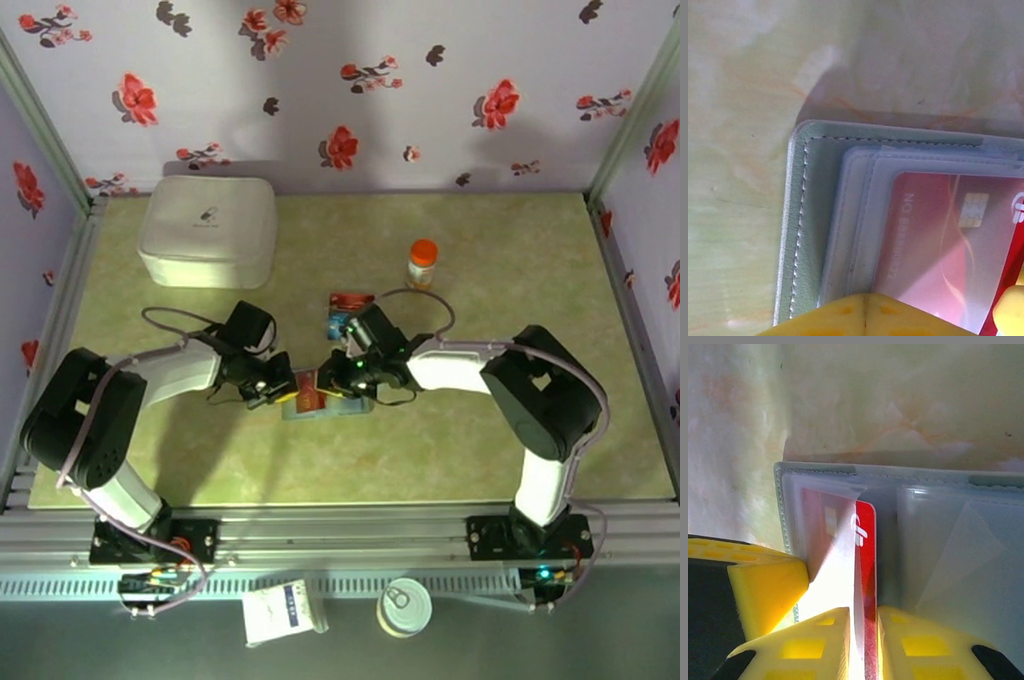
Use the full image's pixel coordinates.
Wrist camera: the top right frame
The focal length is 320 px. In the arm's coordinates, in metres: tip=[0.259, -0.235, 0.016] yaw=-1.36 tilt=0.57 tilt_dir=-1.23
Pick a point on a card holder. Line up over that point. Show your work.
Card holder: pixel (806, 217)
Spot straight below the gripper: (865, 290)
Gap right in the image ≈ -0.016 m
Gap up in the image ≈ 0.028 m
Image right, in the arm's axes = (cos(yaw), sin(yaw)) = (cos(-1.36), sin(-1.36)) = (0.209, -0.978)
Image up, in the arm's axes = (-sin(yaw), cos(yaw)) = (0.978, 0.209)
Move = gap right × image right + gap up × image up = -0.016 × (0.209, -0.978) + 0.028 × (0.978, 0.209) = (0.024, 0.021) m
Target = tip + move = (0.259, -0.235) + (0.024, 0.021) = (0.283, -0.214) m
Length of the move = √(0.024² + 0.021²) = 0.032 m
Lined up before the move (within 0.02 m)? 0.032 ≥ 0.02, so no
